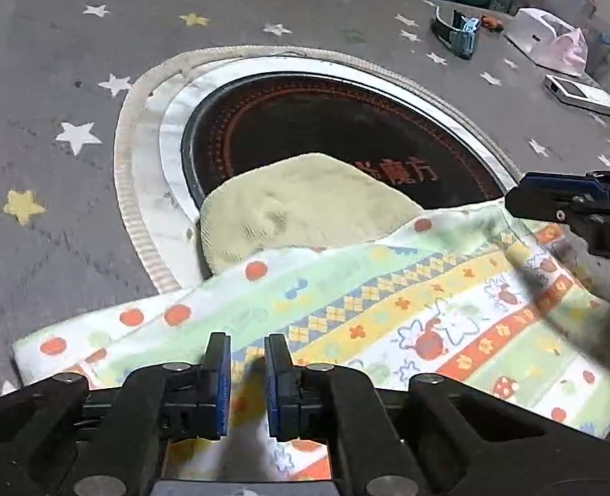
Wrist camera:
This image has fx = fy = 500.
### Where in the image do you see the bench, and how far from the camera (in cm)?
No bench in view, so I can't say.

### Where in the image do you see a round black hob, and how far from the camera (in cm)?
(330, 139), 31.8cm

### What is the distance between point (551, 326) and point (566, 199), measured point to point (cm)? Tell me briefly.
Looks like 6.9cm.

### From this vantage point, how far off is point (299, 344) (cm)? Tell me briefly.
18.5cm from the camera.

